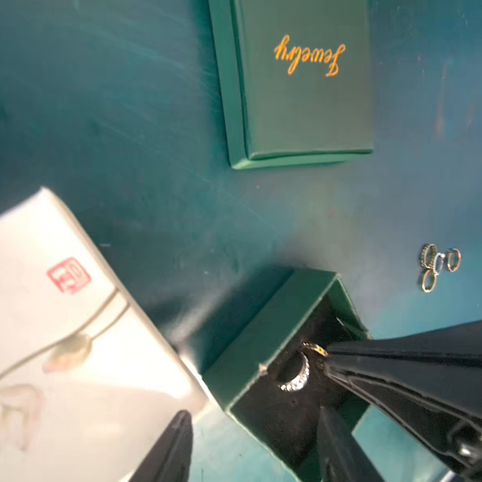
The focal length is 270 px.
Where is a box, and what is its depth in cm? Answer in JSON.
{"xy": [242, 367], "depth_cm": 12.8}
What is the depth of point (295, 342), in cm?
14.9
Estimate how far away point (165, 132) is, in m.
0.117
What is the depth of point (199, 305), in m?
0.134
